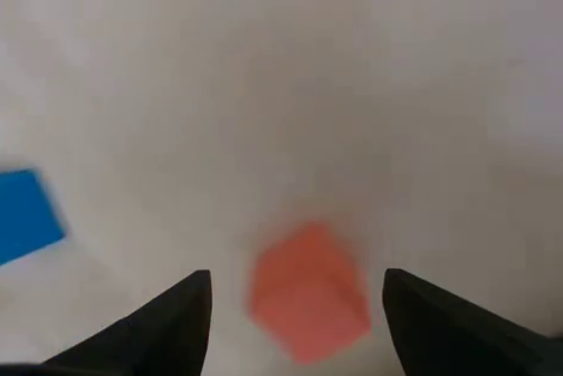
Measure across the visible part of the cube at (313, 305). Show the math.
True span ≈ 4.2 cm
Edge pixels: (276, 242), (340, 350)
Span in pixels = √((340 - 276)² + (350 - 242)²) = 126 px
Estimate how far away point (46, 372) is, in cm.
3.6
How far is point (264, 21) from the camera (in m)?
0.106
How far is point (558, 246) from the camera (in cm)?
12.6
